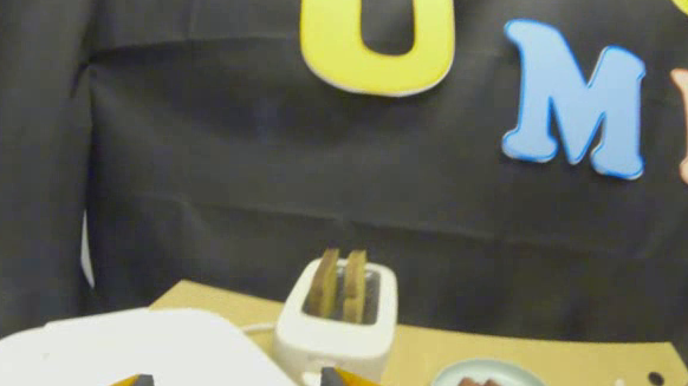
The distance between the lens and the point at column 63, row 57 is 24.8 inches.
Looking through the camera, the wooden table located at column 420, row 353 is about 26.3 inches away.
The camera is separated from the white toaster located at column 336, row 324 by 16.4 inches.
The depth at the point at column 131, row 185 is 29.7 inches.
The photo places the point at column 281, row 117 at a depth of 27.8 inches.
